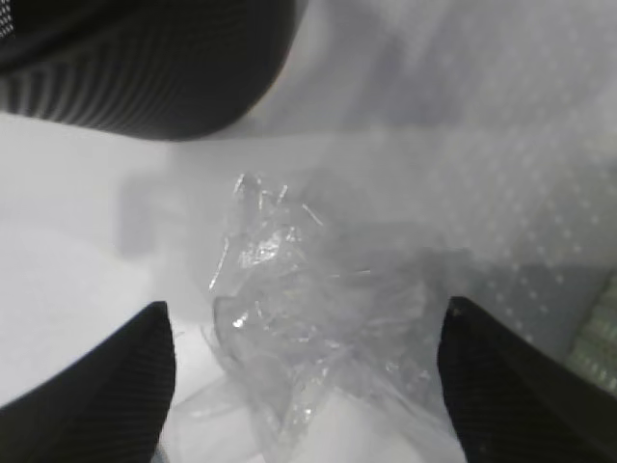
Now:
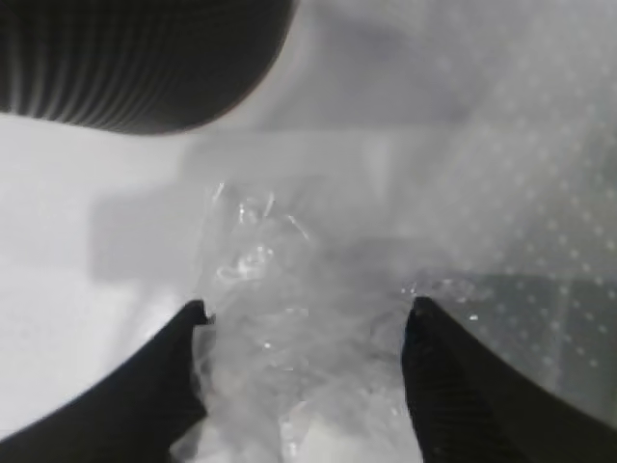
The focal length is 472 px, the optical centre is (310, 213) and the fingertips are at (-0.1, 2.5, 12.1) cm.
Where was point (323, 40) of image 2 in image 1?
[328, 42]
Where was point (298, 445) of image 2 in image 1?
[313, 411]
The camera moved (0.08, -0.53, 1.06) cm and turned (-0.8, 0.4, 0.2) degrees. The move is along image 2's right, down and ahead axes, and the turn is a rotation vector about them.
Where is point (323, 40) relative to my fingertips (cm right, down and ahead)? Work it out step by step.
Match in image 1: (328, 42)
Lens distortion: small
Corrected for the turn = (328, 42) rotated by (0.8, -0.4, -0.2) degrees = (324, 34)
Disparity in y = 34 - 40 = -6 px, too small to triangulate
Depth ≈ 12.5 cm
Right of the camera = (x - centre x) · depth / focal length = (323 - 310) · 12.5 / 472 = 0.3 cm
Down from the camera = (y - centre y) · depth / focal length = (40 - 213) · 12.5 / 472 = -4.6 cm
Offset = (right, down, depth) - fingertips = (0.3, -4.6, 12.5) - (-0.1, 2.5, 12.1) = (0.4, -7.1, 0.4) cm
Is that point where the fingertips would close? no
